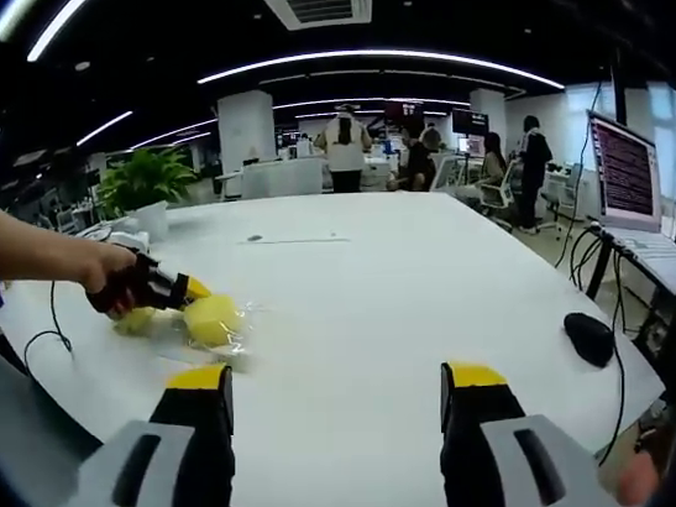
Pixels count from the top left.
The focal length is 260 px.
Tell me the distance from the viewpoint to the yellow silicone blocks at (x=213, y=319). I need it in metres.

0.29 metres

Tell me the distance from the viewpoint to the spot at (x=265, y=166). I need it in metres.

1.29 metres

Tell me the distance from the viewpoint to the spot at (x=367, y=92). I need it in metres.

4.81 metres

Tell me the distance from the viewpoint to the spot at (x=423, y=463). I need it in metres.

0.15 metres

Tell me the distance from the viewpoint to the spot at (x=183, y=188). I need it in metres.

0.79 metres

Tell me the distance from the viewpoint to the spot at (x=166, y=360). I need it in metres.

0.26 metres

